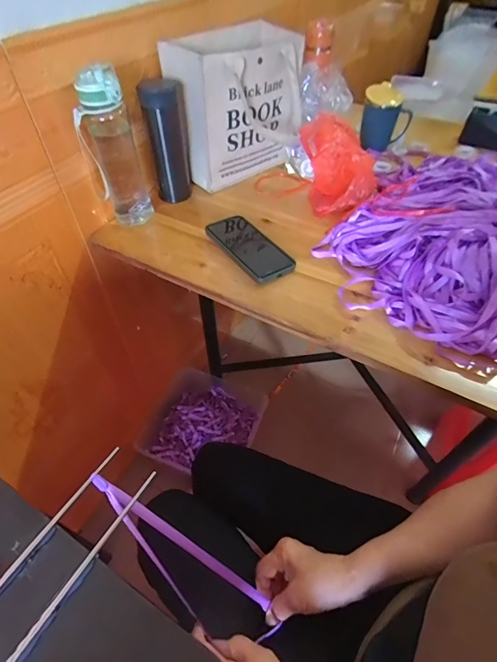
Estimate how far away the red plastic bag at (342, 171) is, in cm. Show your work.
Edges: (336, 115), (336, 215)
Physical size: about 17.6 cm
Size in pixels = 215 - 115 = 100 px
Focal length: about 360 px
Depth = focal length * physical size / size in pixels = 360 * 17.6 / 100 = 63.4 cm
